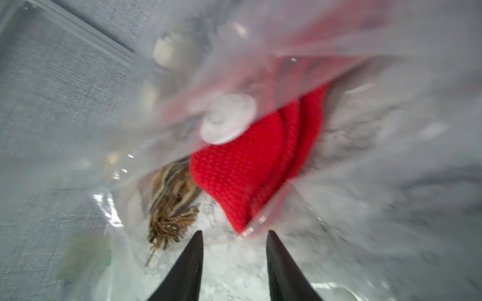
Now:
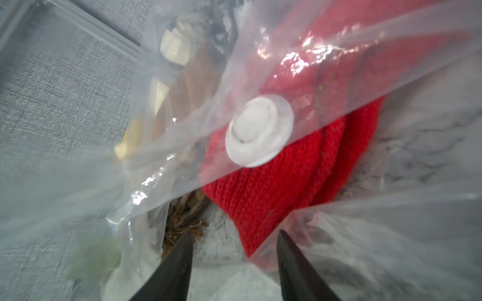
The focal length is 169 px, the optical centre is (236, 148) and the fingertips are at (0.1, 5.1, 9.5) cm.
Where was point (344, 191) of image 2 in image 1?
[304, 171]
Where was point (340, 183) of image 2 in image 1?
[300, 165]
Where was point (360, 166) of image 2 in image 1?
[314, 151]
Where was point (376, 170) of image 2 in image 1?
[326, 153]
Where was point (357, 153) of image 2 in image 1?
[311, 139]
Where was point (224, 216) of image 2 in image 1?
[212, 203]
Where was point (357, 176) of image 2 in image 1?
[313, 158]
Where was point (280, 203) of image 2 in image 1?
[255, 180]
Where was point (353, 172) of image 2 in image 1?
[309, 155]
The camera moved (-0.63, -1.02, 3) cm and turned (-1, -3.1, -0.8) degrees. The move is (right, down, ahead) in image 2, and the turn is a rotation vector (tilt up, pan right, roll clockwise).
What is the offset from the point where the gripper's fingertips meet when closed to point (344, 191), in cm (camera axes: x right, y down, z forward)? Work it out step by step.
Same point in image 1: (304, 171)
Lens distortion: small
Without the rotation = (304, 171) rotated by (1, 3.1, 0.8) degrees = (314, 170)
Parallax in x = 314 - 344 = -30 px
Pixels from centre = 314 - 236 = 78 px
Depth = (focal length * move right - pixels from centre * move ahead) / parallax = (169 * (-0.63) - 78 * 3) / (-30) = (-106.47 - 234) / (-30) = -340.47 / (-30) = 11.3 cm
Right of the camera: about 7.2 cm
Down from the camera: about 2.7 cm
From the fingertips = (right, down, depth) - fingertips = (7.2, 2.7, 11.3) - (0.1, 5.1, 9.5) = (7.1, -2.4, 1.8) cm
Would the fingertips close on that exact spot? no
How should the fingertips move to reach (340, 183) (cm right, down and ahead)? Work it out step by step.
Same point in image 1: (300, 165)
Lens distortion: small
Without the rotation = (300, 165) rotated by (1, 3.1, 0.8) degrees = (310, 163)
Parallax in x = 310 - 340 = -30 px
Pixels from centre = 310 - 236 = 74 px
Depth = (focal length * move right - pixels from centre * move ahead) / parallax = (169 * (-0.63) - 74 * 3) / (-30) = (-106.47 - 222) / (-30) = -328.47 / (-30) = 10.9 cm
Right of the camera: about 6.7 cm
Down from the camera: about 2.1 cm
From the fingertips = (right, down, depth) - fingertips = (6.7, 2.1, 10.9) - (0.1, 5.1, 9.5) = (6.6, -3.0, 1.4) cm
Would the fingertips close on that exact spot? no
